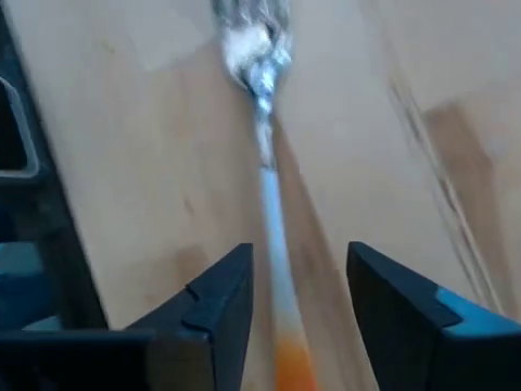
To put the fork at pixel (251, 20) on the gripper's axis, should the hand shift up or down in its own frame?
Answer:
up
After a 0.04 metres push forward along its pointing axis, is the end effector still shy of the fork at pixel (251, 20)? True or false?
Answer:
true
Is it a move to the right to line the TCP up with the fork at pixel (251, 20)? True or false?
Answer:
false
